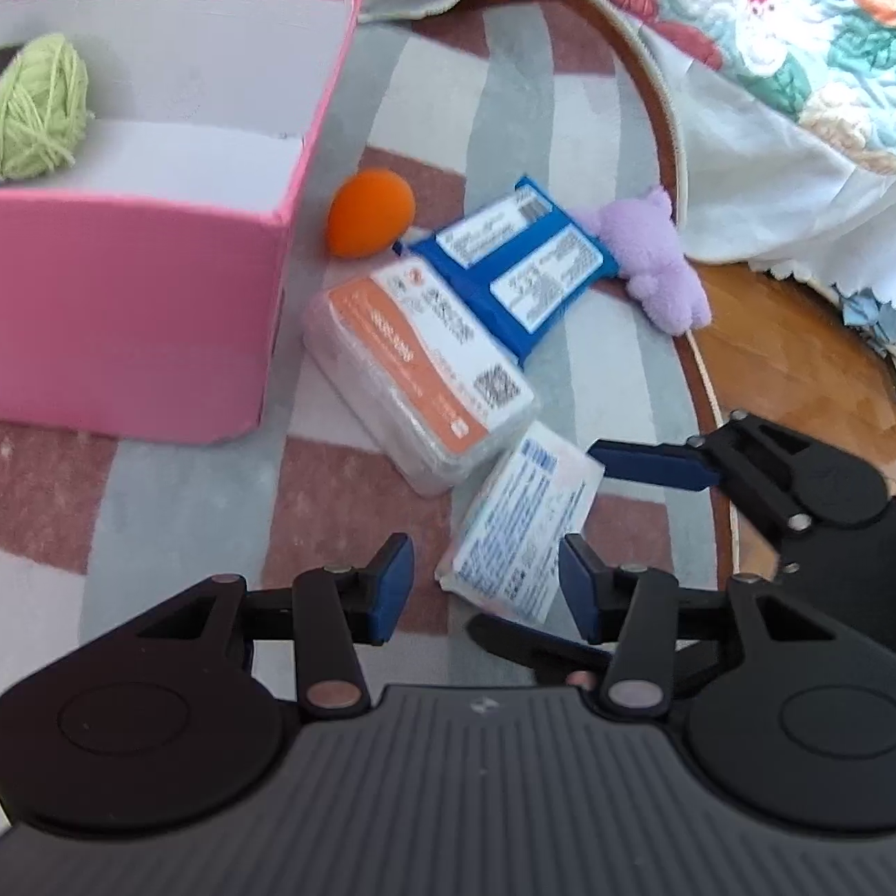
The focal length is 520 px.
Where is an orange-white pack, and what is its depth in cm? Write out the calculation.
Location: (428, 380)
Edge pixels: (352, 280), (488, 458)
Size in pixels = √((488 - 352)² + (458 - 280)²) = 224 px
True size ≈ 8.7 cm
Distance from the camera = focal length · true size / size in pixels = 520 · 8.7 / 224 = 20.2 cm
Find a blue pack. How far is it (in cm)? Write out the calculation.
Location: (516, 259)
Edge pixels: (474, 214), (566, 309)
Size in pixels = √((566 - 474)² + (309 - 214)²) = 132 px
True size ≈ 7.0 cm
Distance from the camera = focal length · true size / size in pixels = 520 · 7.0 / 132 = 27.6 cm
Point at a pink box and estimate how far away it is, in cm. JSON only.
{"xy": [110, 293], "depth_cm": 9.3}
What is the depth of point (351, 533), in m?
0.181
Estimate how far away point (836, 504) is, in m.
0.152
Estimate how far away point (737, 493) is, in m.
0.178
